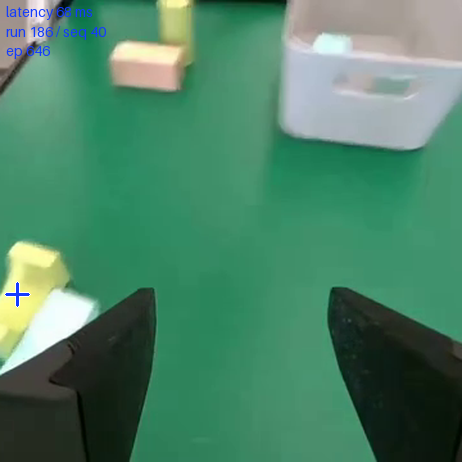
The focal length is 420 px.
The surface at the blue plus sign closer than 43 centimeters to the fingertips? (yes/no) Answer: yes
